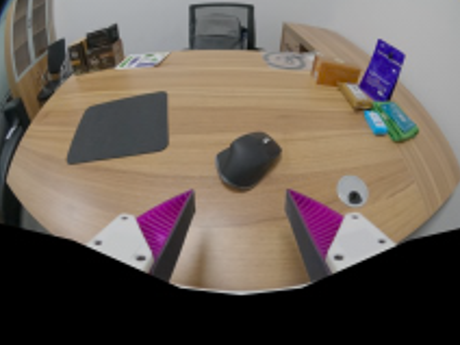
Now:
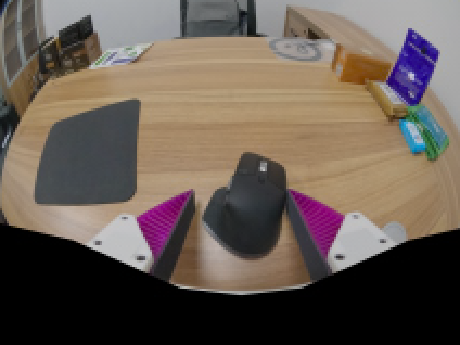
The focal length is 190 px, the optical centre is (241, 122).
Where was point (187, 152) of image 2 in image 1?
[204, 123]
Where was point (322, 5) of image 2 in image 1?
[316, 21]
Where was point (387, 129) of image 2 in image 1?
[352, 116]
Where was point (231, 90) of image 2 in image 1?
[233, 88]
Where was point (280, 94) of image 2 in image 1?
[268, 91]
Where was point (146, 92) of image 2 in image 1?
[169, 87]
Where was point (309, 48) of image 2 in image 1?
[295, 60]
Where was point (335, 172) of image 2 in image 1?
[303, 138]
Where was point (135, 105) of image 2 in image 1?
[163, 95]
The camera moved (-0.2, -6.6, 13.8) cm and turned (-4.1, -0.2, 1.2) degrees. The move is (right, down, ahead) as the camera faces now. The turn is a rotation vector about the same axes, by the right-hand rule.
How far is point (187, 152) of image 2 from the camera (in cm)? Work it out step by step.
Match in image 1: (204, 123)
Lens distortion: small
Corrected for the turn = (204, 123) rotated by (4.1, 0.2, -1.2) degrees = (204, 110)
Disparity in y = 110 - 152 = -42 px
Pixels from centre = 110 - 122 = -12 px
Depth = (focal length × move down - pixels from centre × move ahead) / disparity = (190 × (-6.6) - (-12) × 13.8) / (-42) = (-1254 - (-165.6)) / (-42) = -1088.4 / (-42) = 25.9 cm
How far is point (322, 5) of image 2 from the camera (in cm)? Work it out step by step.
Match in image 1: (316, 21)
Lens distortion: too large to triangulate
Depth ≈ 139.1 cm
